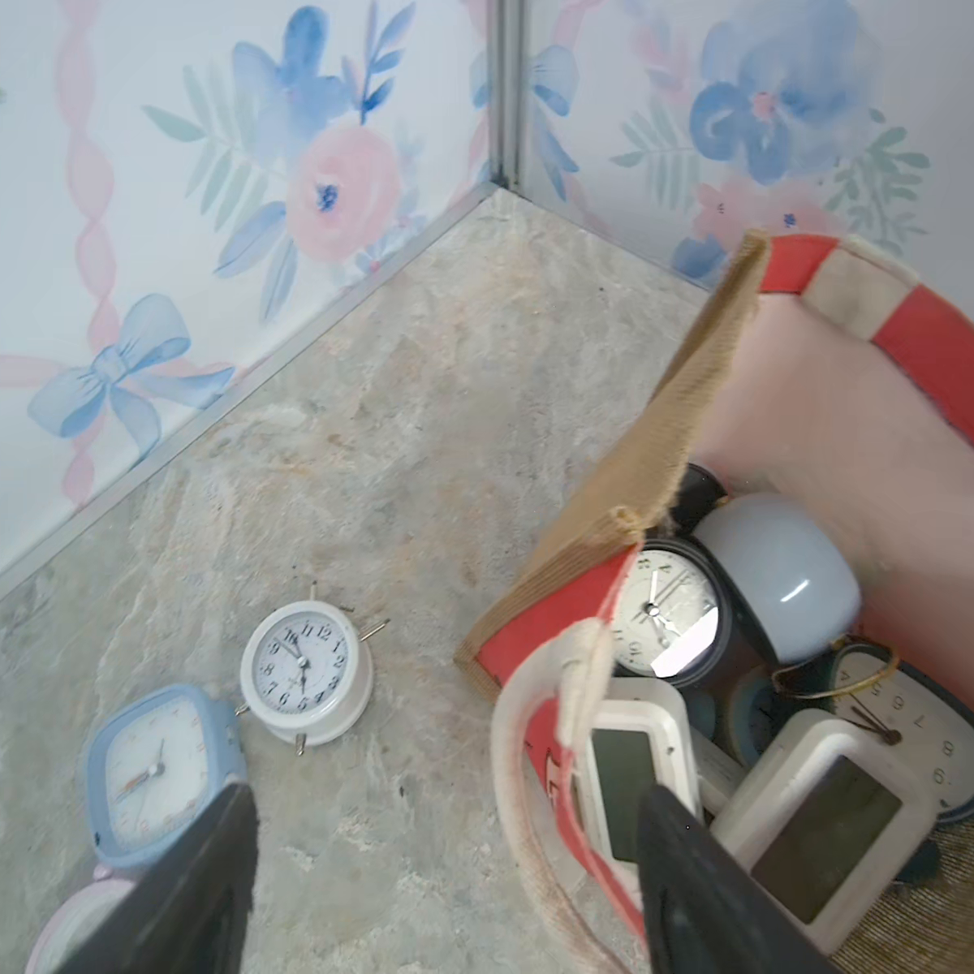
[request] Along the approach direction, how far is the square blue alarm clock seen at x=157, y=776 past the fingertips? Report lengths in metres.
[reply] It's 0.176 metres.
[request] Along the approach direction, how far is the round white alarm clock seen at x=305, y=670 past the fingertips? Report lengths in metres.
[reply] It's 0.220 metres.
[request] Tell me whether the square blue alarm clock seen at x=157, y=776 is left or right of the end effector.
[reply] Left, I think.
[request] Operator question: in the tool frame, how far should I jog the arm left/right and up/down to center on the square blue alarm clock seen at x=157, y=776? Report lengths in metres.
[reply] You'd move 0.194 metres left and 0.223 metres down.
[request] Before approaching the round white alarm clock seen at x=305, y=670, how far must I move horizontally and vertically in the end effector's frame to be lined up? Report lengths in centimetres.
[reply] Move the gripper 10.4 centimetres left and 18.1 centimetres down.
